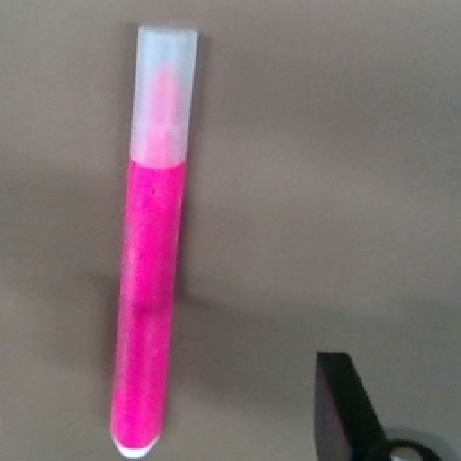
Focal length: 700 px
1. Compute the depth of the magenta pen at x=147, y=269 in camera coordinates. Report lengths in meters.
0.195
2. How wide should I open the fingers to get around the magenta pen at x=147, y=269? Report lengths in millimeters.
16
